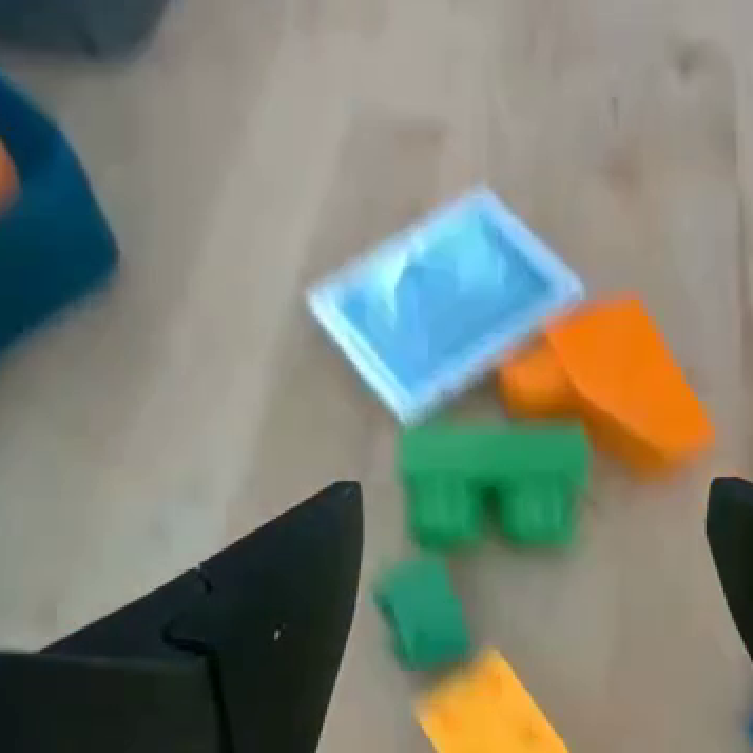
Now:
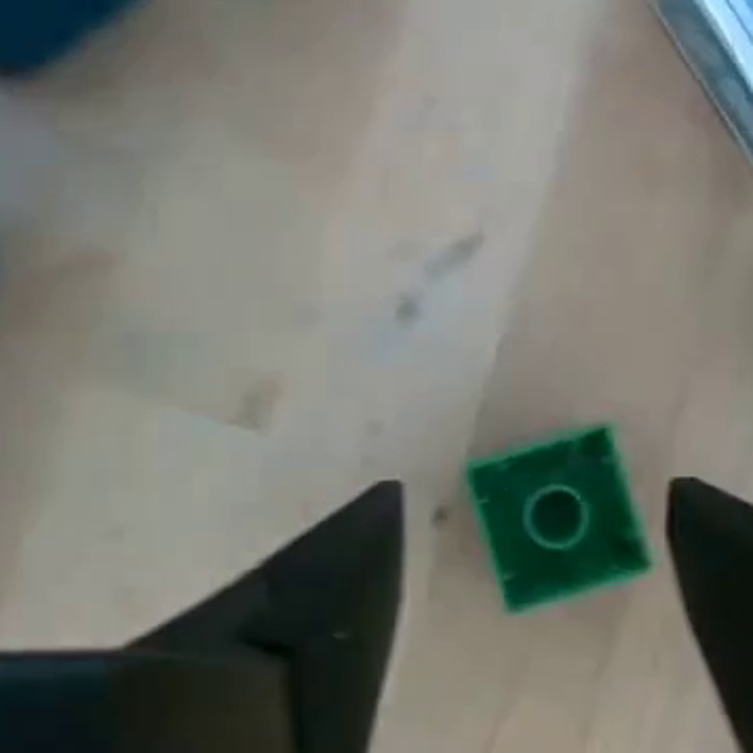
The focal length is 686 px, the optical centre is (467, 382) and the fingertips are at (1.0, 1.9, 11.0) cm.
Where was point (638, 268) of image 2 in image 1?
[312, 480]
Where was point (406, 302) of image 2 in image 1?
[159, 522]
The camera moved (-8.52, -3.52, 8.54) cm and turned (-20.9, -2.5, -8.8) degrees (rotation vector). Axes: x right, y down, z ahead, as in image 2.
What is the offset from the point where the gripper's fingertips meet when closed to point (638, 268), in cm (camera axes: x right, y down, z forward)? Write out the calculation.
In image 1: (312, 480)
Lens distortion: small
With the camera's turn undone = (312, 480) rotated by (20.9, 2.5, 8.8) degrees = (347, 204)
Shift in x = 347 - 638 = -291 px
Pixels from centre = 347 - 467 = -120 px
Depth = (focal length * move right - pixels from centre * move ahead) / shift = (686 * (-8.52) - (-120) * 8.54) / (-291) = (-5844.72 - (-1024.8)) / (-291) = -4819.92 / (-291) = 16.6 cm
Right of the camera = (x - centre x) * depth / focal length = (638 - 467) * 16.6 / 686 = 4.1 cm
Down from the camera = (y - centre y) * depth / focal length = (268 - 382) * 16.6 / 686 = -2.8 cm
Offset = (right, down, depth) - fingertips = (4.1, -2.8, 16.6) - (1.0, 1.9, 11.0) = (3.1, -4.7, 5.6) cm
Would closing now pinch that exact spot? no
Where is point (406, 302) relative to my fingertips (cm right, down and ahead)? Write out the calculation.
In image 1: (159, 522)
Lens distortion: small
With the camera's turn undone = (159, 522) rotated by (20.9, 2.5, 8.8) degrees = (195, 223)
Shift in x = 195 - 406 = -211 px
Pixels from centre = 195 - 467 = -272 px
Depth = (focal length * move right - pixels from centre * move ahead) / shift = (686 * (-8.52) - (-272) * 8.54) / (-211) = (-5844.72 - (-2322.88)) / (-211) = -3521.84 / (-211) = 16.7 cm
Right of the camera = (x - centre x) * depth / focal length = (406 - 467) * 16.7 / 686 = -1.5 cm
Down from the camera = (y - centre y) * depth / focal length = (302 - 382) * 16.7 / 686 = -1.9 cm
Offset = (right, down, depth) - fingertips = (-1.5, -1.9, 16.7) - (1.0, 1.9, 11.0) = (-2.5, -3.8, 5.7) cm
Would closing now pinch that exact spot? no
